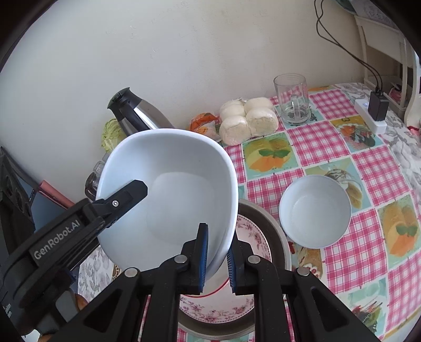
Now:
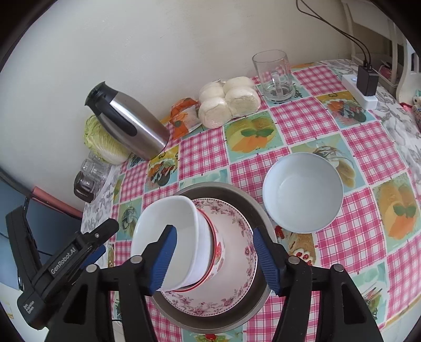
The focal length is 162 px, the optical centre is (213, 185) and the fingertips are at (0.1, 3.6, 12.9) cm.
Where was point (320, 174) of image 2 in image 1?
[331, 195]
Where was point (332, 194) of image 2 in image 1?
[341, 214]
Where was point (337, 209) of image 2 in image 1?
[345, 227]
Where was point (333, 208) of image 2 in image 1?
[341, 227]
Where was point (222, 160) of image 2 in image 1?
[240, 176]
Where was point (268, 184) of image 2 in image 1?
[284, 202]
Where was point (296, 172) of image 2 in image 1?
[310, 193]
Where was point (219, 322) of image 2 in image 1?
[229, 329]
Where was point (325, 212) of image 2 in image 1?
[333, 230]
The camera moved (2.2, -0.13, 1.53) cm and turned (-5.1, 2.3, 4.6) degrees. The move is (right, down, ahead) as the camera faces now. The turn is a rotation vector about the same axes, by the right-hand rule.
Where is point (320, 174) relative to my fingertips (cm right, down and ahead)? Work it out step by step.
In image 1: (331, 195)
Lens distortion: too large to triangulate
Estimated depth ≈ 19.7 cm
Right of the camera ≈ 15.5 cm
Down from the camera ≈ -1.6 cm
From the fingertips = (right, down, depth) − fingertips = (15.5, -1.6, 19.7) − (0.1, 3.6, 12.9) = (15.4, -5.2, 6.8) cm
Would the fingertips close on that exact spot? no
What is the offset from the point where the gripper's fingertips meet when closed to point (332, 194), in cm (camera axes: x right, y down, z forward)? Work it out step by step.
In image 1: (341, 214)
Lens distortion: too large to triangulate
Estimated depth ≈ 17.6 cm
Right of the camera ≈ 16.2 cm
Down from the camera ≈ 1.3 cm
From the fingertips = (right, down, depth) − fingertips = (16.2, 1.3, 17.6) − (0.1, 3.6, 12.9) = (16.1, -2.3, 4.7) cm
Would the fingertips close on that exact spot? no
